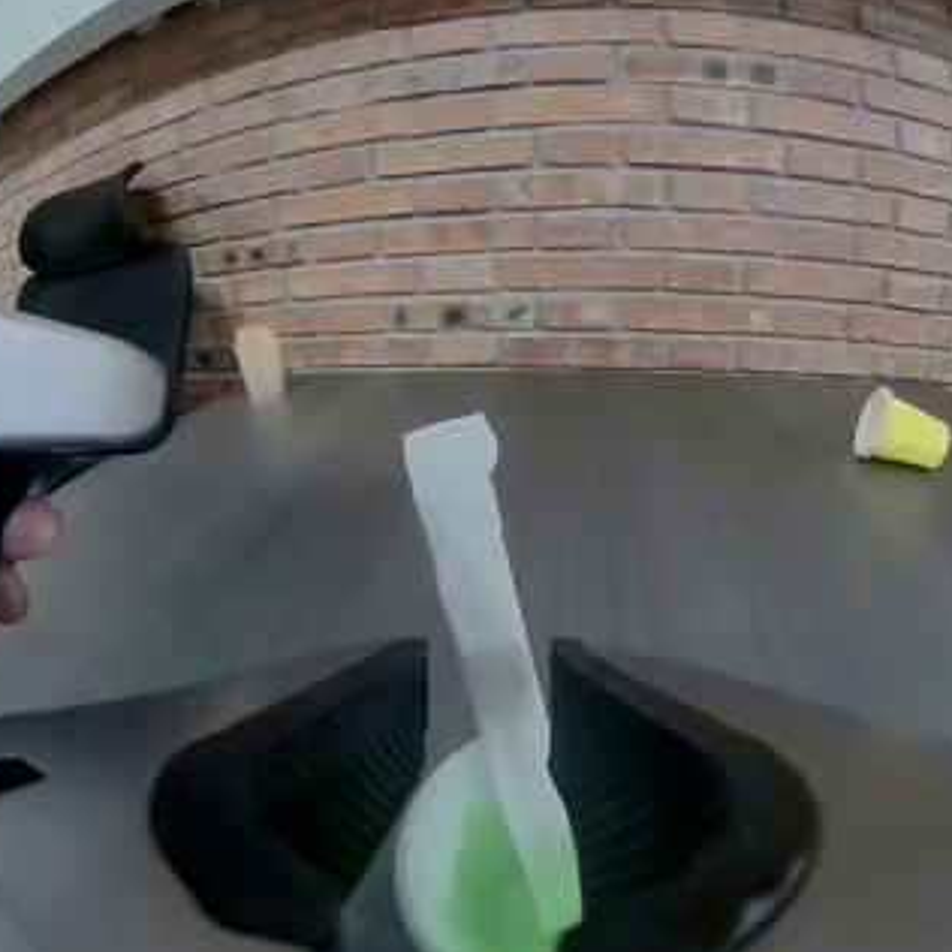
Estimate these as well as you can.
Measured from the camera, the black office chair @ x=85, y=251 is 598mm away.
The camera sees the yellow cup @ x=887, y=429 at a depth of 349mm.
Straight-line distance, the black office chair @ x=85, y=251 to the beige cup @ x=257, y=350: 400mm.
